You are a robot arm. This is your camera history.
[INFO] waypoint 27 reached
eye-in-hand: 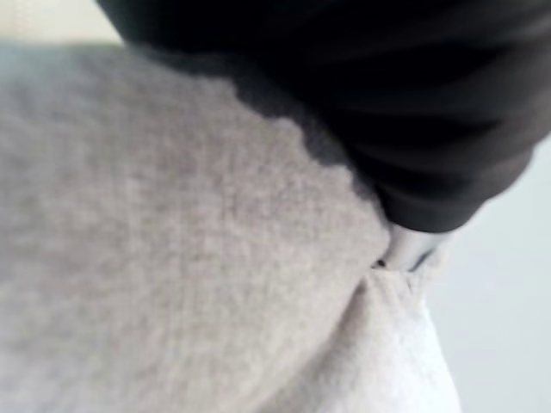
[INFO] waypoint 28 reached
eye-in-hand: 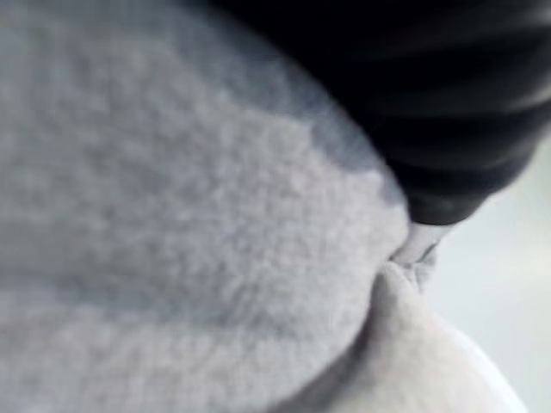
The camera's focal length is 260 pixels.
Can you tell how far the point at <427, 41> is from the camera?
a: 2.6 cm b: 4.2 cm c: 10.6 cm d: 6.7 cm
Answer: b
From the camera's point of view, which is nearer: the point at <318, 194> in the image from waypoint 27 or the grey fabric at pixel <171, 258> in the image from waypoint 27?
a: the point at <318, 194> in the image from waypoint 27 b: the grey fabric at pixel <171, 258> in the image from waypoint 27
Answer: b
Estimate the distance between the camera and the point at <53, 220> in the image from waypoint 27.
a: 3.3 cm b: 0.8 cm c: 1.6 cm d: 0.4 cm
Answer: a
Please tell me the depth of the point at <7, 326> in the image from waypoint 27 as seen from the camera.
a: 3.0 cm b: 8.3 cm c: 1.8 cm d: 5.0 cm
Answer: a
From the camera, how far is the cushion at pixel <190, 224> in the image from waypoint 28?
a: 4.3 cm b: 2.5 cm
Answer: a
